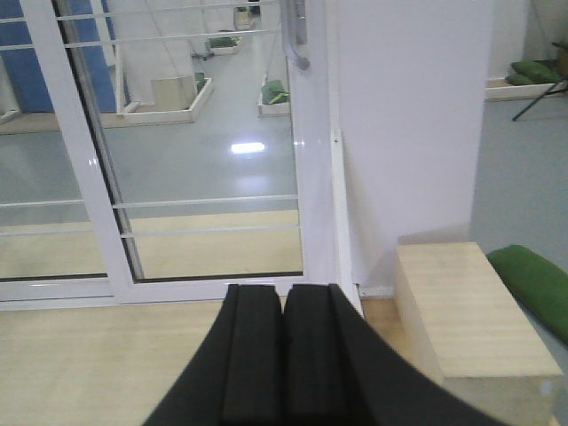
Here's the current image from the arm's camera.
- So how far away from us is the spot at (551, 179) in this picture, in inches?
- 80.9 in
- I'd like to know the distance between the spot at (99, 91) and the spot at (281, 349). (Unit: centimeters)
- 125.9 cm
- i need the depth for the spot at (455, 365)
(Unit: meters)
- 0.926 m
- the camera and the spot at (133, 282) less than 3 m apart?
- Yes
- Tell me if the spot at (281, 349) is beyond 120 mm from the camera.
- No
